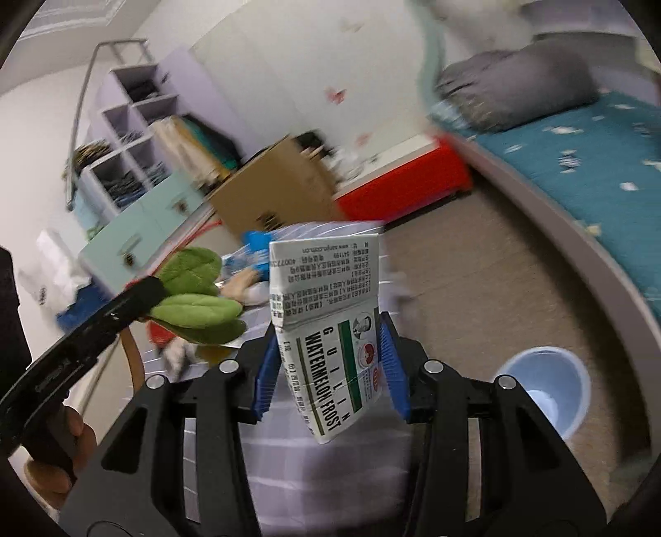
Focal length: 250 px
### Tell me: pixel (327, 54) or pixel (342, 371), which is nearer the camera?
Pixel (342, 371) is in front.

### Can you estimate how far pixel (145, 89) is from pixel (454, 58)?
approx 2.058 m

### Compute the depth of pixel (510, 93) in camera coordinates.
It's about 0.740 m away.

### please estimate depth for pixel (481, 238)
It's roughly 1.095 m from the lens.

### Work out how far pixel (327, 54) is from pixel (510, 93).
It's about 1.094 m.

### Depth to pixel (299, 467), please.
Estimated at 0.159 m.

